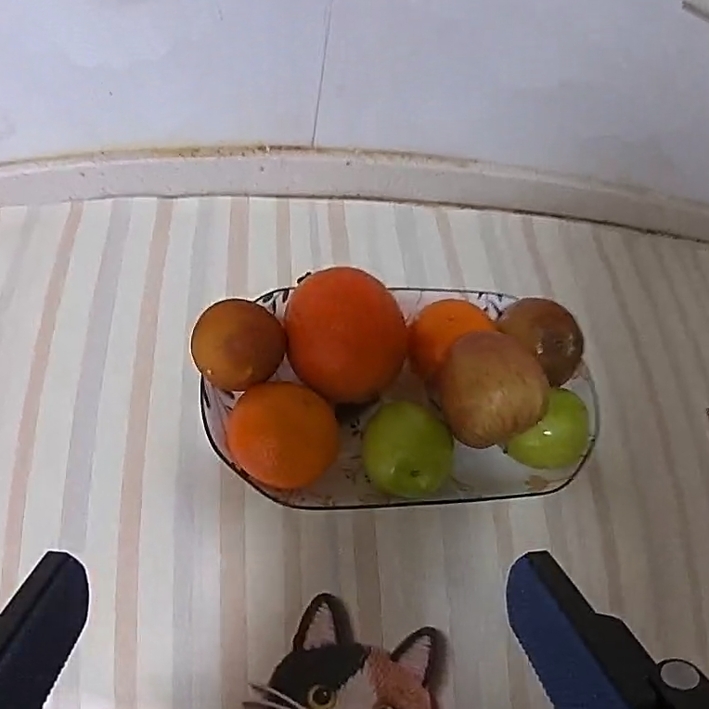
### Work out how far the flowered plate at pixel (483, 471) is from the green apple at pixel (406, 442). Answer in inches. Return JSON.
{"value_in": 3.0}

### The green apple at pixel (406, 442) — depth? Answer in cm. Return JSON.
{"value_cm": 31.7}

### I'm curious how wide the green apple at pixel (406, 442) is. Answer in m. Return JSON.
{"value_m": 0.054}

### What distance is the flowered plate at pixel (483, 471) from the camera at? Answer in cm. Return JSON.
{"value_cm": 35.7}

